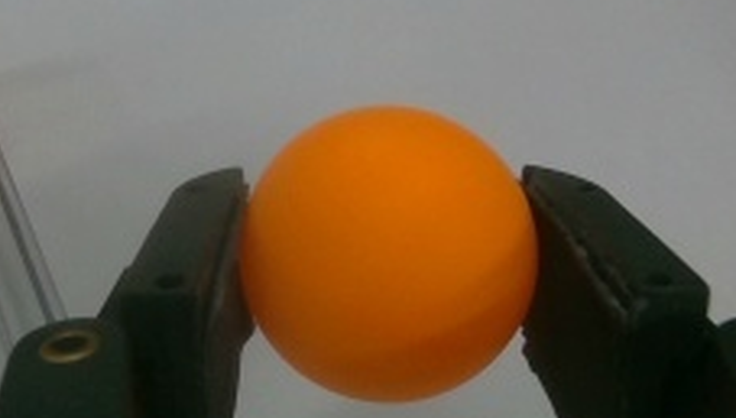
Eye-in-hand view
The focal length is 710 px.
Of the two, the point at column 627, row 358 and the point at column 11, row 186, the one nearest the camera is the point at column 627, row 358.
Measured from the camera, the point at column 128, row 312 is 3 in away.
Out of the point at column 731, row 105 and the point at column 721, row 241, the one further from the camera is the point at column 731, row 105.
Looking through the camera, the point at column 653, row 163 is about 11 in away.
